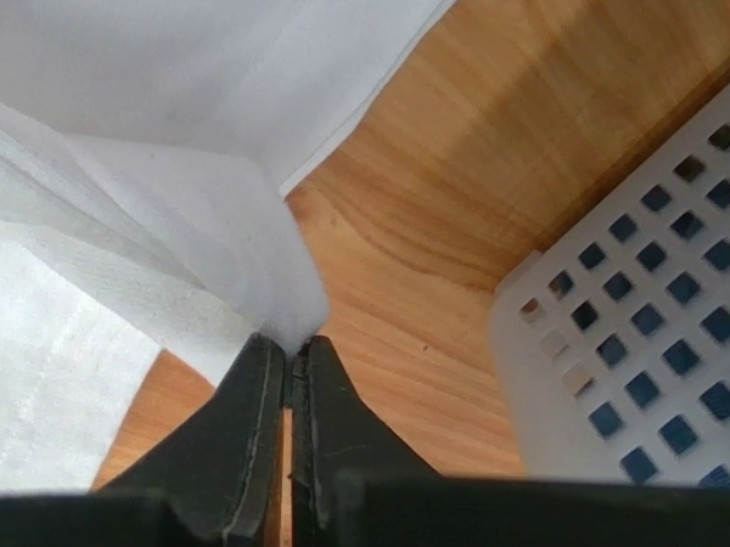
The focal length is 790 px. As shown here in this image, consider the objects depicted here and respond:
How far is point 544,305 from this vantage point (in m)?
0.213

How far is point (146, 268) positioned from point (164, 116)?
3.2cm

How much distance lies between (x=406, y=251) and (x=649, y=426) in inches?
2.90

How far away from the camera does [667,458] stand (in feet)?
0.542

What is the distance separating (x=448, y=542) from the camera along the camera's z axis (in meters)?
0.033

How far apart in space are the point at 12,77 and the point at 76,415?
92mm

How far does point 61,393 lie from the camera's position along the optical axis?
0.611 feet

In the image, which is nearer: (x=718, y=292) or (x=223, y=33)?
(x=223, y=33)

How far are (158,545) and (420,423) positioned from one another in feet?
0.802

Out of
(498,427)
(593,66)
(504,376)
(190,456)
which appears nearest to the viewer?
(190,456)

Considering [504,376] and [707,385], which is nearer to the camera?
[707,385]

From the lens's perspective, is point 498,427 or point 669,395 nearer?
point 669,395

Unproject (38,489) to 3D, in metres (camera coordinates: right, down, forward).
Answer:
(-0.089, 0.059, 0.207)

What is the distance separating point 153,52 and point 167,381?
95mm

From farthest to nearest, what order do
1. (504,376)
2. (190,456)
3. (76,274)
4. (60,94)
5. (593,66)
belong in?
(504,376) > (593,66) > (76,274) > (60,94) > (190,456)

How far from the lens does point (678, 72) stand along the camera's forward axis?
0.686ft

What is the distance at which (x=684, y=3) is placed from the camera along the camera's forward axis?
0.636 ft

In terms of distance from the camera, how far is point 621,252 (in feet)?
0.667

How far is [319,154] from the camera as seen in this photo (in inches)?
6.92

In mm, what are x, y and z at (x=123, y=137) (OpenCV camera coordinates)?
(-49, -28, 154)

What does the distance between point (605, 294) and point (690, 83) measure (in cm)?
6.3

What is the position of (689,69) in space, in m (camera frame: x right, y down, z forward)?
(0.083, -0.053, 0.210)

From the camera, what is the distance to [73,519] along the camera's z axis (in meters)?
0.032
